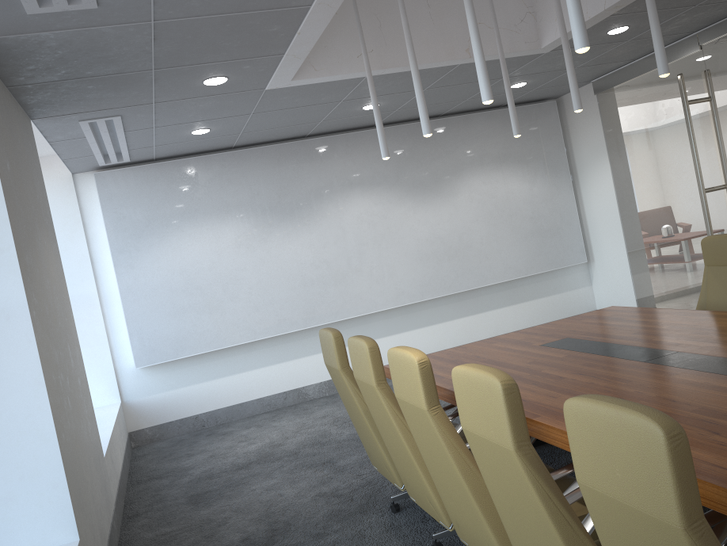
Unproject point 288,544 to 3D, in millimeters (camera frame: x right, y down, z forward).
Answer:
(-518, 1880, 4896)

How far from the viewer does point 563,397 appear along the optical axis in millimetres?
3841

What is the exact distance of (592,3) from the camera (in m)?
6.14

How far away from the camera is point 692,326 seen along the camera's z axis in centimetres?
496

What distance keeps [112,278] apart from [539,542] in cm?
738

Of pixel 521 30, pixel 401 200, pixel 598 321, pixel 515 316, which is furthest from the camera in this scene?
pixel 515 316

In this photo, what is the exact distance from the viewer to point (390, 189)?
969 cm

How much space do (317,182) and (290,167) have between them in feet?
1.34

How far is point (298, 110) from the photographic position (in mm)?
7690

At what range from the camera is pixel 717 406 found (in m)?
3.18

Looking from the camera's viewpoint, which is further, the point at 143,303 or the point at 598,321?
the point at 143,303

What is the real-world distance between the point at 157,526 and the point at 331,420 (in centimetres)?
272

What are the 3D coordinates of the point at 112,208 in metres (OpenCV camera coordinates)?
(-3.09, -0.80, 8.67)

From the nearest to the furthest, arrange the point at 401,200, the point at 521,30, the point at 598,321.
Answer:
1. the point at 598,321
2. the point at 521,30
3. the point at 401,200

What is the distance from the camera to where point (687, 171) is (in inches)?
331

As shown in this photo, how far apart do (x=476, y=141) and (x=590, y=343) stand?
5530 millimetres

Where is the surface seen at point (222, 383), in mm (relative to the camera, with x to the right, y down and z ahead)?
(-1846, 1447, 9214)

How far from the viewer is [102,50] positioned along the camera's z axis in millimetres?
4545

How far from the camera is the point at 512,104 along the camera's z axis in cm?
654

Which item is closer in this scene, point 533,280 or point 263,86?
point 263,86

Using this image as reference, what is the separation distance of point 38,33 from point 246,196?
5.12 meters

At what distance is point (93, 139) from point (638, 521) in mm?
6547

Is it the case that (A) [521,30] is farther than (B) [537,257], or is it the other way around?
(B) [537,257]
